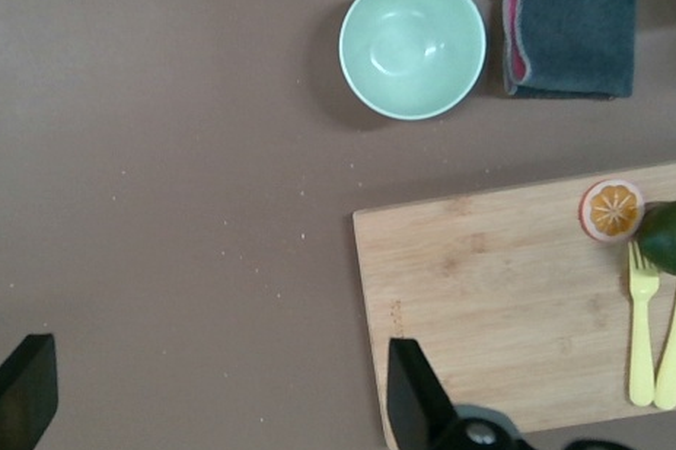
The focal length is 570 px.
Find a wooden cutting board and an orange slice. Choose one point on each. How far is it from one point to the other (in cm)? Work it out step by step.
Wooden cutting board: at (512, 300), depth ≈ 52.0 cm
Orange slice: at (612, 203), depth ≈ 50.5 cm
Gap in the image plane ≈ 12.5 cm
Depth gap = 52.0 − 50.5 = 1.5 cm
Distance = √(gap in the image plane² + depth gap²) = √(12.5² + 1.5²) = 12.6 cm
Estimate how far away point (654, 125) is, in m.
0.515
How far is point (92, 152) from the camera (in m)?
0.528
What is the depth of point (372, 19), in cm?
48.5
